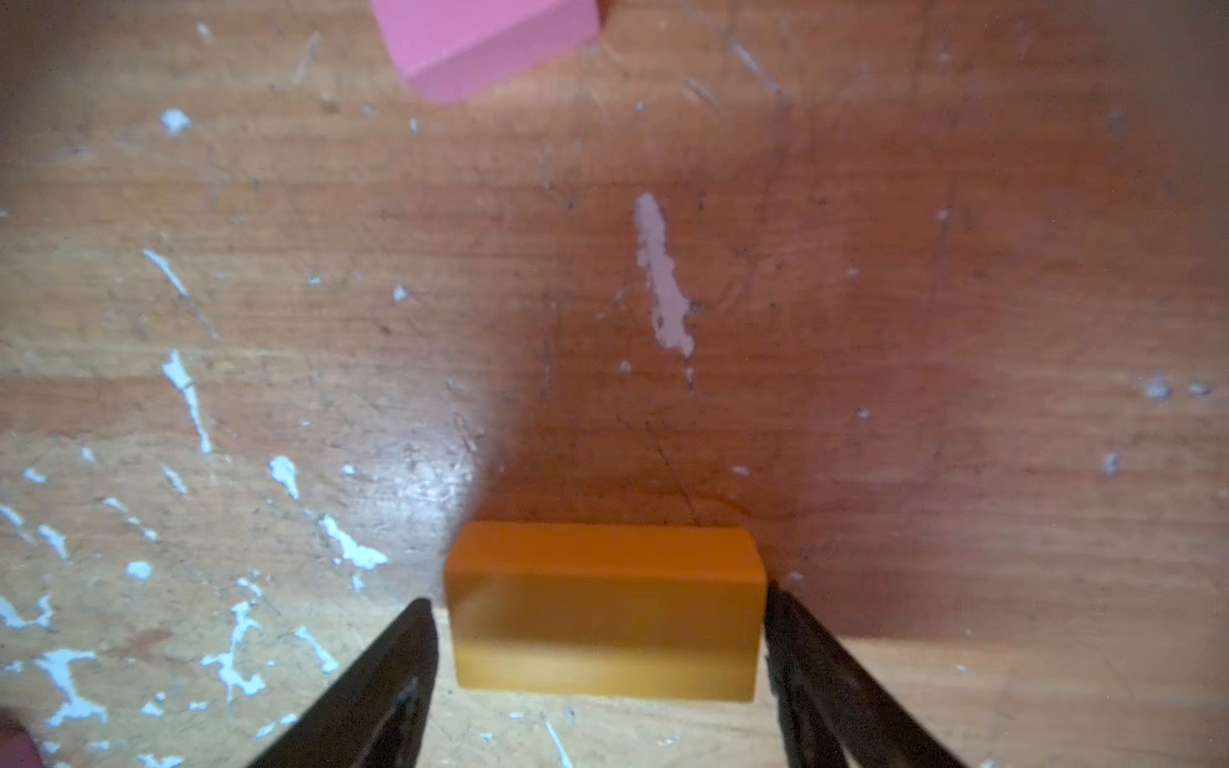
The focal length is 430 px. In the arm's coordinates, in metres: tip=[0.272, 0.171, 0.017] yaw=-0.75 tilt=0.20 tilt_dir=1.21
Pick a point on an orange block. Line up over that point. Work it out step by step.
Orange block: at (603, 612)
Where the gripper would land: (605, 623)
Offset right in the picture ~ 0.000 m
Offset up in the picture ~ 0.012 m
Picture right, in the arm's axes = (cos(yaw), sin(yaw)) = (cos(-0.75), sin(-0.75)) = (0.732, -0.682)
Picture up, in the arm's axes = (-sin(yaw), cos(yaw)) = (0.682, 0.732)
Move = offset right * picture right + offset up * picture up = 0.000 * (0.732, -0.682) + 0.012 * (0.682, 0.732) = (0.008, 0.009) m
Target = tip + move = (0.272, 0.171) + (0.008, 0.009) = (0.280, 0.180) m
Distance to move = sqrt(0.008**2 + 0.009**2) = 0.012 m
Lined up before moving (within 0.02 m)? 0.012 < 0.02, so yes
